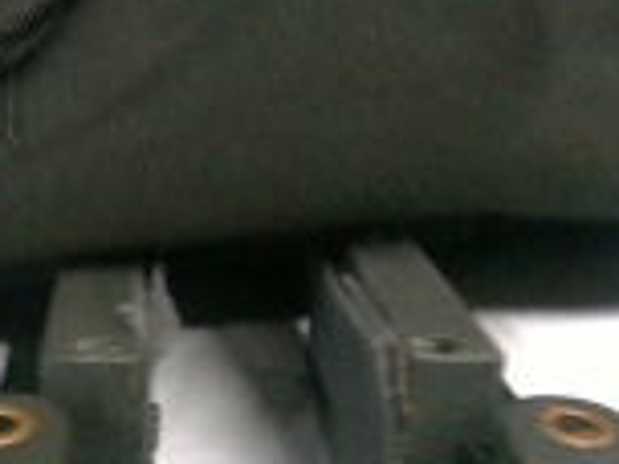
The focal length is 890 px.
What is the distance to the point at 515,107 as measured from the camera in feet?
0.296

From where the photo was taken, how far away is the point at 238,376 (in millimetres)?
102

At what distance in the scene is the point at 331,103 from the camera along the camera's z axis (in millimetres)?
85

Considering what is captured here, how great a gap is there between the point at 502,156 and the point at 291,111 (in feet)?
0.069

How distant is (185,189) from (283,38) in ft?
0.059

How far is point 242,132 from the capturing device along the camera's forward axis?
8.4 centimetres

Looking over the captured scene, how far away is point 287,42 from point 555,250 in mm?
43

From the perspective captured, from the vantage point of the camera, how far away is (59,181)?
81 mm

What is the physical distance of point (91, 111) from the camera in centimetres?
8.5

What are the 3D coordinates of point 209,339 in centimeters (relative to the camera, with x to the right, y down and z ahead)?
(-1.2, 1.2, 10.0)

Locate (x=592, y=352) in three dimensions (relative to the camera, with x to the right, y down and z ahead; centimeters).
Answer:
(3.0, 1.3, 10.4)

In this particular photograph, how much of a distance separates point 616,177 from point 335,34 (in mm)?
31

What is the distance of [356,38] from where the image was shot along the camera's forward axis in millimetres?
89

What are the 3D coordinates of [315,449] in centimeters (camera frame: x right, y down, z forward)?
(0.0, 2.7, 11.0)

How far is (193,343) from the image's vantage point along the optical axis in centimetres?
9.9

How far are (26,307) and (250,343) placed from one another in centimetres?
2.6

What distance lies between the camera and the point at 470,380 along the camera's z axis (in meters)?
0.073
